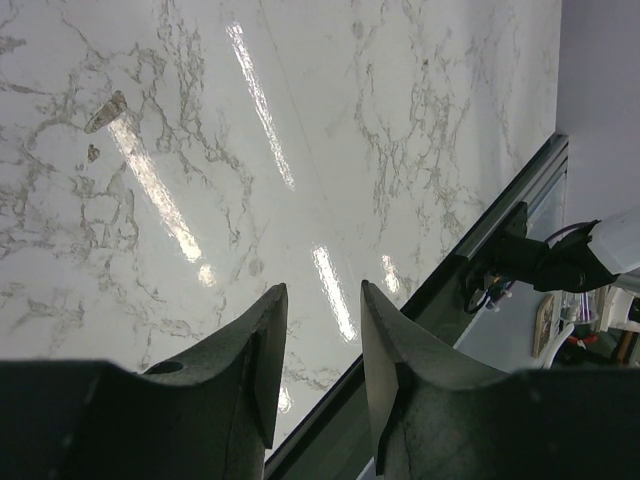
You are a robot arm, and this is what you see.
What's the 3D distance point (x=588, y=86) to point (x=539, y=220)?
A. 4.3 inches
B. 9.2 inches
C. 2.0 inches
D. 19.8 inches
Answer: B
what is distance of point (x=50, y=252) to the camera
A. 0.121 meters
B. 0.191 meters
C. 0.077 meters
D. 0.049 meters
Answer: B
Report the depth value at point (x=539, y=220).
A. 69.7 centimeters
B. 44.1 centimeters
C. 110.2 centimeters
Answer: A
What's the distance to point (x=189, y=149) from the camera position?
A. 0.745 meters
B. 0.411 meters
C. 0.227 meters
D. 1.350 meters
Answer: C
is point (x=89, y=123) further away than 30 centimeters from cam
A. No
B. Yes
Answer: A
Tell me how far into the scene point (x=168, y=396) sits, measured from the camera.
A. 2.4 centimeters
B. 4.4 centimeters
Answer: B
